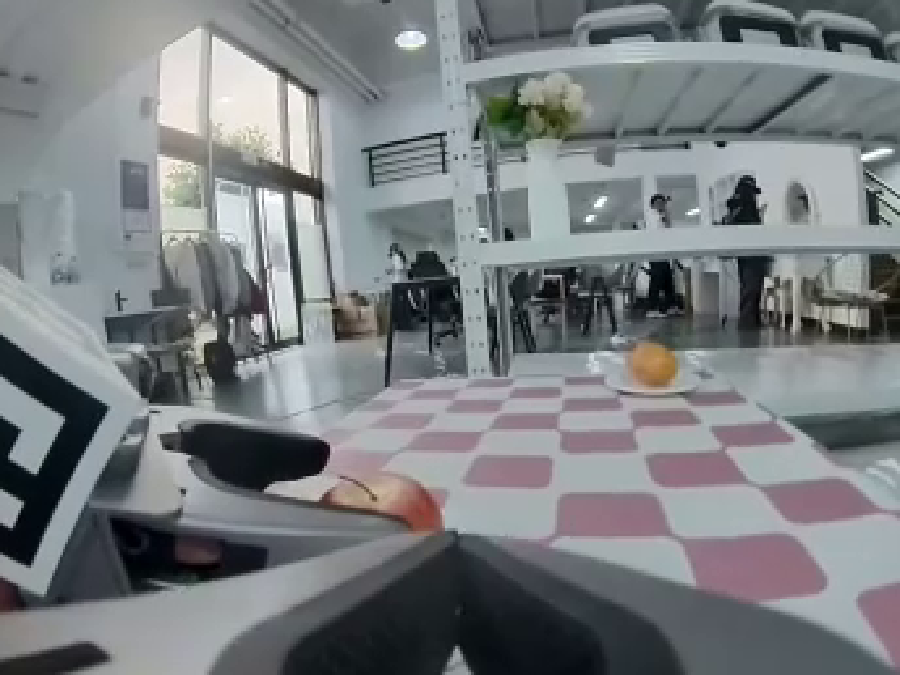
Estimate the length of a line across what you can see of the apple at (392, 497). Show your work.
Actual span: about 6.1 cm
Edge pixels: (338, 482), (441, 512)
Span in the image = sqrt((441 - 338)^2 + (512 - 482)^2) = 107 px
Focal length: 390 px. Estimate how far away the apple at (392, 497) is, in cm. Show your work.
Distance = focal length * actual span / span in the image = 390 * 6.1 / 107 = 22.2 cm
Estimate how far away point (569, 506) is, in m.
0.303
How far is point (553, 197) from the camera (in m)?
0.865
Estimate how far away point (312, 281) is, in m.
5.660
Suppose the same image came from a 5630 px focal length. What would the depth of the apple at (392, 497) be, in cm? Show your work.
Distance = focal length * actual span / span in the image = 5630 * 6.1 / 107 = 321.0 cm
